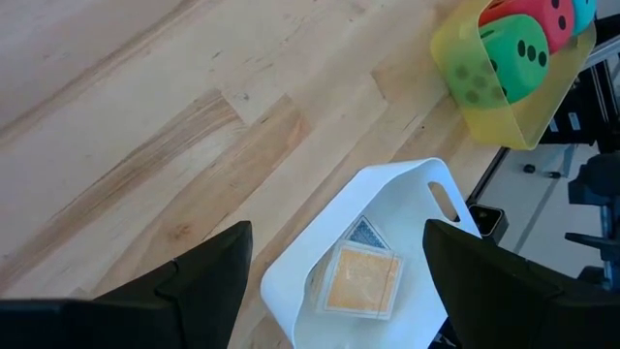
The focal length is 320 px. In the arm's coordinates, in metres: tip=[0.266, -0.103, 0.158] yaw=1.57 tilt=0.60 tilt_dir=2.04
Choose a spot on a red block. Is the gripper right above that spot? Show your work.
Red block: pixel (547, 15)
Spot straight below the gripper: (215, 185)
Error right in the image ≈ 0.357 m
Error up in the image ≈ 0.181 m
Image right, in the arm's axes = (cos(yaw), sin(yaw)) = (cos(1.57), sin(1.57)) = (0.001, 1.000)
Image up, in the arm's axes = (-sin(yaw), cos(yaw)) = (-1.000, 0.001)
Move = error right × image right + error up × image up = 0.357 × (0.001, 1.000) + 0.181 × (-1.000, 0.001) = (-0.181, 0.357) m
Goal = tip + move = (0.266, -0.103) + (-0.181, 0.357) = (0.085, 0.254) m
Length of the move = √((-0.181)² + 0.357²) = 0.400 m
Lined up (within 0.02 m)? 0.400 ≥ 0.02, so no
